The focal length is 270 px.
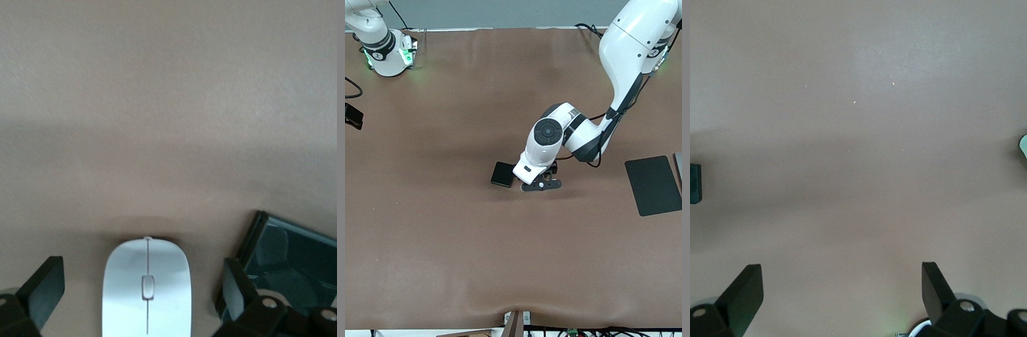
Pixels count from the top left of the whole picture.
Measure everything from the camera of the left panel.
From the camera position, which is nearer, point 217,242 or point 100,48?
point 100,48

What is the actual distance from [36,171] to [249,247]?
0.15m

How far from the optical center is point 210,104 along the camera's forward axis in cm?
17.4

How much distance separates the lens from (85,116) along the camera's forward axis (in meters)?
0.17

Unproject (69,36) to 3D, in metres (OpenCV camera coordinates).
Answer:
(-0.059, -0.078, 0.159)

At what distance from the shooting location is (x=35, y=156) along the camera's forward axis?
16.8 cm

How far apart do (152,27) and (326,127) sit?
13.0 cm

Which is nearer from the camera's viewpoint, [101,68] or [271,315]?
[271,315]

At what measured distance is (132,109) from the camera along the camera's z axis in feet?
0.56

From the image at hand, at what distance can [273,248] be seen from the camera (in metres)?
0.18

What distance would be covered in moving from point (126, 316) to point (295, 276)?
0.12m

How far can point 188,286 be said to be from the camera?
17.1 cm

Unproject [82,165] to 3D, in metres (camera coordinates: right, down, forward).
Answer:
(-0.055, -0.002, 0.171)

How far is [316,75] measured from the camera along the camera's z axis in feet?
0.58

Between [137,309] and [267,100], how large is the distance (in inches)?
6.12

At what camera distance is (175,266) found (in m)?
0.17

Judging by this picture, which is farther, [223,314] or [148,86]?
[223,314]
